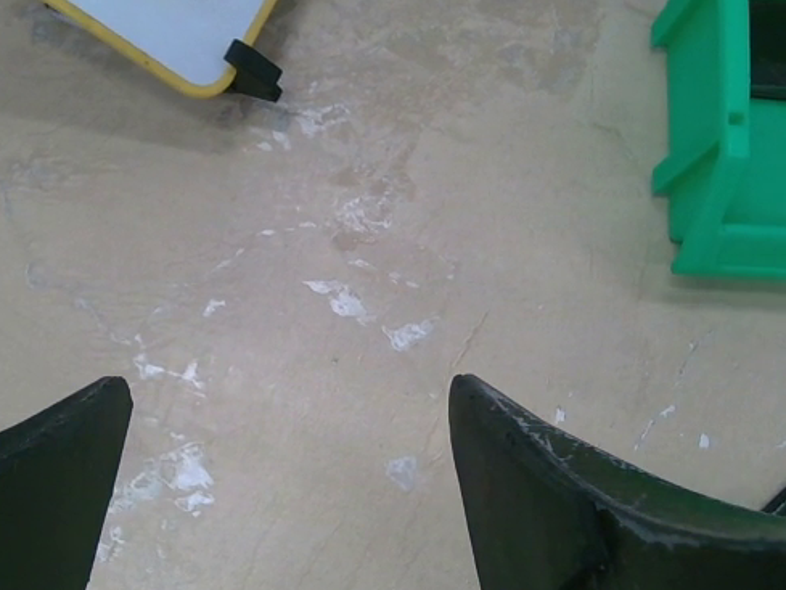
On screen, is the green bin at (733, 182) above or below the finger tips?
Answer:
Above.
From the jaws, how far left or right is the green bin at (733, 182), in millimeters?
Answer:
Right by 189 mm.
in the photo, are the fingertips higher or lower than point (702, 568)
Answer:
Higher.
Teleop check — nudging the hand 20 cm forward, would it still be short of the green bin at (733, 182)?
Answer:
Nope.
